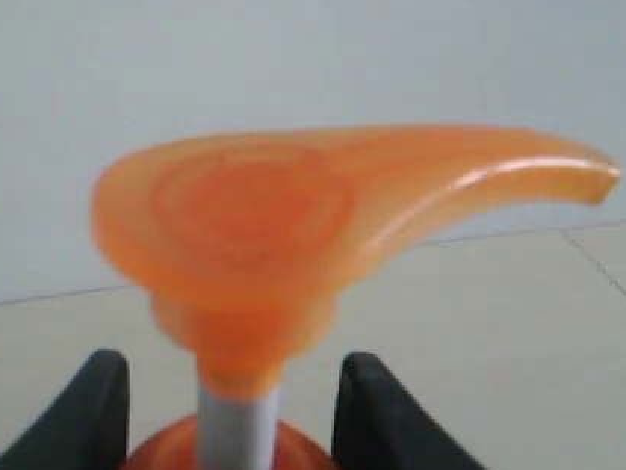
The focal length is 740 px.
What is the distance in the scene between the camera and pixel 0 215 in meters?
0.494

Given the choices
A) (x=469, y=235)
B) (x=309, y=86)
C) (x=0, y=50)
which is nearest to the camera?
(x=0, y=50)

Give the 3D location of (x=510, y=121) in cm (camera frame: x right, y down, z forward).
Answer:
(14.8, -8.6, 58.0)

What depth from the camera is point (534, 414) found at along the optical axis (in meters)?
0.504

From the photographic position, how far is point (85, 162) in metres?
0.490

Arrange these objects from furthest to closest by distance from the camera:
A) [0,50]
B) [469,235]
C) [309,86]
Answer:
[469,235], [309,86], [0,50]

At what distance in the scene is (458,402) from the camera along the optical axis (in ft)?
1.667

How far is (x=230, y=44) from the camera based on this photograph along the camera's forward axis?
476mm

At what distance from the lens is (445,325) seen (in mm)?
571

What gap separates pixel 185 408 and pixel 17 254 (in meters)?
0.163

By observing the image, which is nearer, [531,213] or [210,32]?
[210,32]

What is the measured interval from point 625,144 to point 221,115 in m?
0.336

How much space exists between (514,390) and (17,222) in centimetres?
35.7

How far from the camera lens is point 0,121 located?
459 mm

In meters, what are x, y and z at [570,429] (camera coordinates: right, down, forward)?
(0.161, 0.123, 0.496)

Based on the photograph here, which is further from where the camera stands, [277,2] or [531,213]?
[531,213]

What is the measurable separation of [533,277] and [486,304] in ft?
0.196

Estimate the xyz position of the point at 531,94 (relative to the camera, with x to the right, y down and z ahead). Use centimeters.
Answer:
(16.1, -10.5, 57.1)

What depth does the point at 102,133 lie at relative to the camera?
482 millimetres

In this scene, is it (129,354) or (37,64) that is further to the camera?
(129,354)

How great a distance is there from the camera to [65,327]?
544 millimetres

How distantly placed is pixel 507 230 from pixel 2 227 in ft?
1.381
